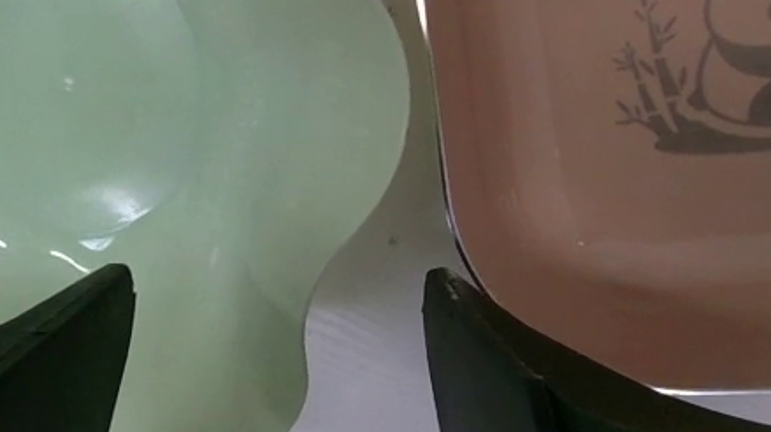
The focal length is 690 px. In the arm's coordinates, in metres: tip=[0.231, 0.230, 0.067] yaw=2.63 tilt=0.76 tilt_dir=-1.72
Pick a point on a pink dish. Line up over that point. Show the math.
Pink dish: at (636, 95)
Going straight down, the gripper lands at: (274, 283)
Gap right in the picture ~ 0.075 m
Gap up in the picture ~ 0.040 m
Picture right, in the arm's axes = (cos(yaw), sin(yaw)) = (cos(2.63), sin(2.63)) = (-0.872, 0.490)
Picture up, in the arm's axes = (-sin(yaw), cos(yaw)) = (-0.490, -0.872)
Move = gap right * picture right + gap up * picture up = 0.075 * (-0.872, 0.490) + 0.040 * (-0.490, -0.872) = (-0.085, 0.002) m
New position = tip + move = (0.231, 0.230) + (-0.085, 0.002) = (0.146, 0.232) m
Distance to move = sqrt((-0.085)**2 + 0.002**2) = 0.085 m
Lined up to begin with (within 0.02 m)? 0.085 >= 0.02, so no
